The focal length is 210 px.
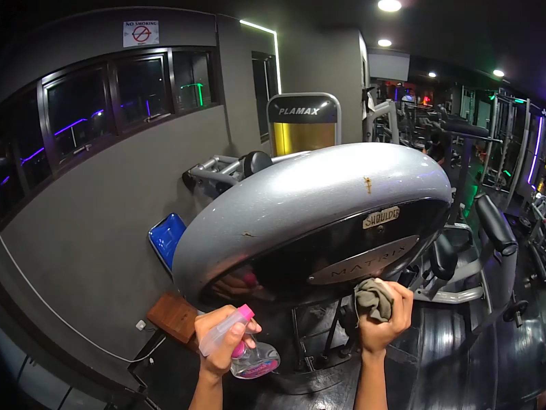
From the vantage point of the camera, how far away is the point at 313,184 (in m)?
0.194

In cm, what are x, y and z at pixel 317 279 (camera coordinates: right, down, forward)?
(5.4, 9.1, 24.0)

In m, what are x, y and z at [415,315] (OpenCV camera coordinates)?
(1.134, 0.899, 1.227)

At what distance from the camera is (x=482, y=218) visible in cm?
96.2

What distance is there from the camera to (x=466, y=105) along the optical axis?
3790 mm

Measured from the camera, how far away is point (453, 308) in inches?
44.44

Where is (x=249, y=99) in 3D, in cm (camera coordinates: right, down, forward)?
(-26.3, -112.6, 202.5)

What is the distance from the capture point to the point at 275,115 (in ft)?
5.484

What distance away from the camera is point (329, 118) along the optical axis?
4.853ft

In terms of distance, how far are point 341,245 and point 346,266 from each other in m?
0.162

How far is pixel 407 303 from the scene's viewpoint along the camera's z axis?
0.239 meters

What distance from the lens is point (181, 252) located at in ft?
0.883

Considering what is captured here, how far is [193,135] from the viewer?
5.062 feet
